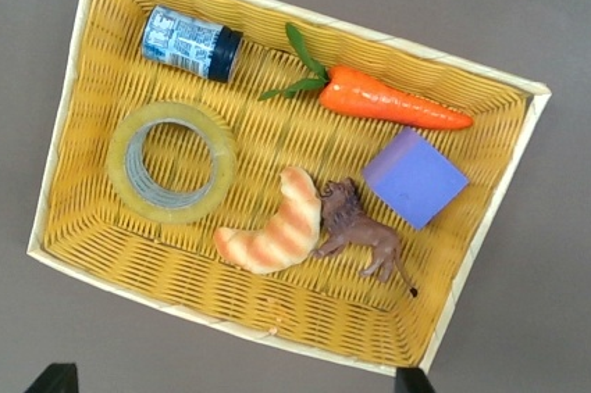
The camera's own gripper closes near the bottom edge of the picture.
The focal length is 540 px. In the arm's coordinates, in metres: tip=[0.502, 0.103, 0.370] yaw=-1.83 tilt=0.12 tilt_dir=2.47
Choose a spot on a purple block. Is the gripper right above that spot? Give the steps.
Purple block: at (410, 175)
Where the gripper would land: (279, 161)
Offset right in the picture ≈ 0.114 m
Offset up in the picture ≈ -0.001 m
Picture right, in the arm's axes = (cos(yaw), sin(yaw)) = (cos(-1.83), sin(-1.83)) = (-0.256, -0.967)
Picture up, in the arm's axes = (-sin(yaw), cos(yaw)) = (0.967, -0.256)
Move = offset right × picture right + offset up × picture up = 0.114 × (-0.256, -0.967) + (-0.001) × (0.967, -0.256) = (-0.030, -0.110) m
Target = tip + move = (0.502, 0.103) + (-0.030, -0.110) = (0.472, -0.007) m
Length of the move = √((-0.030)² + (-0.110)²) = 0.114 m
Lined up (within 0.02 m)? 0.114 ≥ 0.02, so no
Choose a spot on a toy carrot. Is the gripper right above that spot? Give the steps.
Toy carrot: at (355, 95)
Where the gripper would land: (279, 161)
Offset right in the picture ≈ 0.068 m
Offset up in the picture ≈ 0.066 m
Picture right, in the arm's axes = (cos(yaw), sin(yaw)) = (cos(-1.83), sin(-1.83)) = (-0.256, -0.967)
Picture up, in the arm's axes = (-sin(yaw), cos(yaw)) = (0.967, -0.256)
Move = offset right × picture right + offset up × picture up = 0.068 × (-0.256, -0.967) + 0.066 × (0.967, -0.256) = (0.046, -0.083) m
Target = tip + move = (0.502, 0.103) + (0.046, -0.083) = (0.548, 0.020) m
Length of the move = √(0.046² + (-0.083)²) = 0.095 m
Lined up (within 0.02 m)? 0.095 ≥ 0.02, so no
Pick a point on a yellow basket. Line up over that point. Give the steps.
Yellow basket: at (316, 310)
Where the gripper would land: (279, 161)
Offset right in the picture ≈ 0.036 m
Offset up in the picture ≈ -0.146 m
Picture right, in the arm's axes = (cos(yaw), sin(yaw)) = (cos(-1.83), sin(-1.83)) = (-0.256, -0.967)
Picture up, in the arm's axes = (-sin(yaw), cos(yaw)) = (0.967, -0.256)
Move = offset right × picture right + offset up × picture up = 0.036 × (-0.256, -0.967) + (-0.146) × (0.967, -0.256) = (-0.150, 0.003) m
Target = tip + move = (0.502, 0.103) + (-0.150, 0.003) = (0.352, 0.106) m
Length of the move = √((-0.150)² + 0.003²) = 0.150 m
Already lined up (within 0.02 m)? 0.150 ≥ 0.02, so no
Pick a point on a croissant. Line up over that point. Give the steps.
Croissant: at (276, 247)
Where the gripper would land: (279, 161)
Offset right in the picture ≈ -0.003 m
Offset up in the picture ≈ -0.075 m
Picture right, in the arm's axes = (cos(yaw), sin(yaw)) = (cos(-1.83), sin(-1.83)) = (-0.256, -0.967)
Picture up, in the arm's axes = (-sin(yaw), cos(yaw)) = (0.967, -0.256)
Move = offset right × picture right + offset up × picture up = -0.003 × (-0.256, -0.967) + (-0.075) × (0.967, -0.256) = (-0.072, 0.022) m
Target = tip + move = (0.502, 0.103) + (-0.072, 0.022) = (0.430, 0.125) m
Length of the move = √((-0.072)² + 0.022²) = 0.075 m
Already lined up (within 0.02 m)? 0.075 ≥ 0.02, so no
